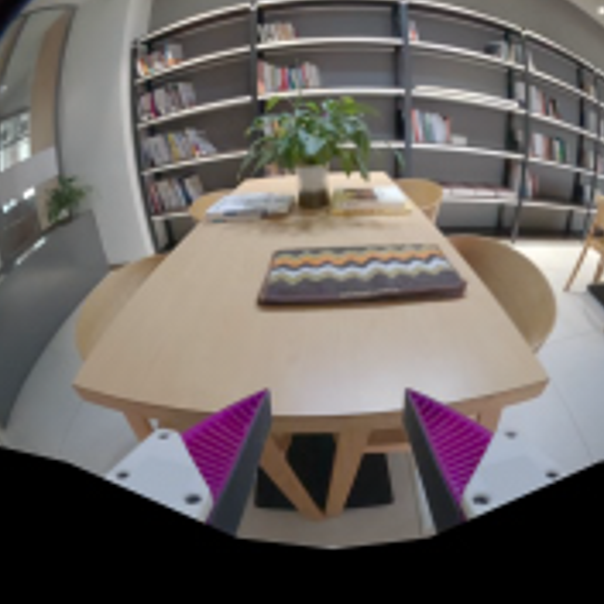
How far into the scene is the spot at x=571, y=269, counting from the camera? Tell me briefly.
The spot at x=571, y=269 is at a depth of 1.729 m.
Is the spot at x=392, y=193 in front of the spot at x=567, y=193, as seen from the camera? Answer yes or no.
yes
Between the spot at x=362, y=403 and the spot at x=183, y=492, which is at greater depth? Use a full sentence.
Checking the spot at x=362, y=403 against the spot at x=183, y=492, the farther from the camera turns out to be the spot at x=362, y=403.
The spot at x=114, y=296 — depth? Use a full sentence.
The estimated depth of the spot at x=114, y=296 from the camera is 0.674 m.
Taking 1 m as the threshold, is the spot at x=561, y=125 beyond it from the camera? Answer yes or no.
yes
how far is the spot at x=114, y=296 from the spot at x=392, y=193 in real life
Use a full sentence.
Measured in 3D, the distance from the spot at x=392, y=193 to the spot at x=114, y=296 is 0.845 m.
